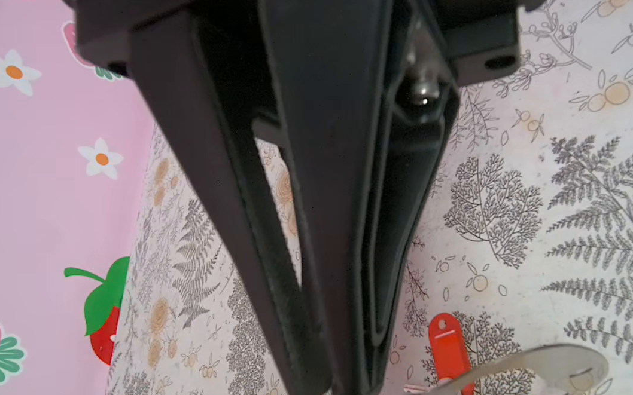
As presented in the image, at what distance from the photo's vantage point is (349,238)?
0.07 meters

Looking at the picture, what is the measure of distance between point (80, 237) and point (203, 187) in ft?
1.99

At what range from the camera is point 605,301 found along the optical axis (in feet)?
0.61

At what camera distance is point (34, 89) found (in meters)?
0.62

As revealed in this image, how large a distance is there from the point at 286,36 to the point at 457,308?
211 mm

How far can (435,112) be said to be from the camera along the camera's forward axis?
10.2cm

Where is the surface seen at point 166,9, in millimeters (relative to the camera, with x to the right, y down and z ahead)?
(-28, -33, 81)

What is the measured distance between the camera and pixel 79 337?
56.2cm

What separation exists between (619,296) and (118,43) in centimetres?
22.3

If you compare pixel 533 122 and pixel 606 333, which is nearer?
pixel 606 333

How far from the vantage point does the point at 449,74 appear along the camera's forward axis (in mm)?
101

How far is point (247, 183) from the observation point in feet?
0.28

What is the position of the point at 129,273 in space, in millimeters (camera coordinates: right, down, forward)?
(-262, 103, 586)

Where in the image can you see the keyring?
(533, 367)

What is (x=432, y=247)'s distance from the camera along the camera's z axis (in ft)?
0.86

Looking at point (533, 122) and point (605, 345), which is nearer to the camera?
point (605, 345)

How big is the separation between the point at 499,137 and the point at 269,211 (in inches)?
8.40

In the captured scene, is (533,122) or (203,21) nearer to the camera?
(203,21)
